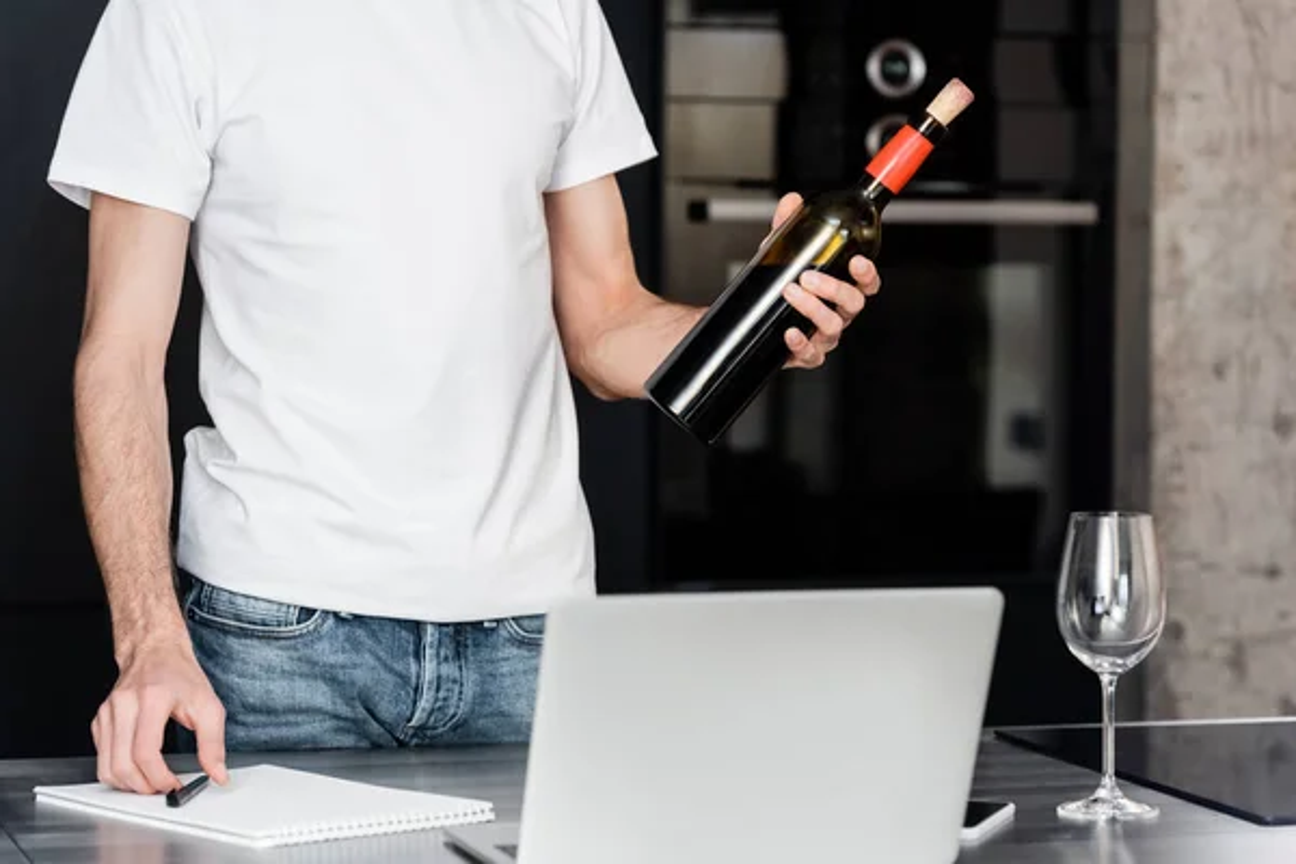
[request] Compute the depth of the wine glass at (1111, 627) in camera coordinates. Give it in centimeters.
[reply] 211.2 centimeters
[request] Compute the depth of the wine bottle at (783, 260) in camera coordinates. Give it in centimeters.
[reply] 224.0 centimeters
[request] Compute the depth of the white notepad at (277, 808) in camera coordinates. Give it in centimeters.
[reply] 203.6 centimeters
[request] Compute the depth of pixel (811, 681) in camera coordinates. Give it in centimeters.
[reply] 179.9 centimeters
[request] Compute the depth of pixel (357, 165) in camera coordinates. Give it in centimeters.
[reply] 249.4 centimeters
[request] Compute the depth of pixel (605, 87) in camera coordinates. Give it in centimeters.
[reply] 269.5 centimeters
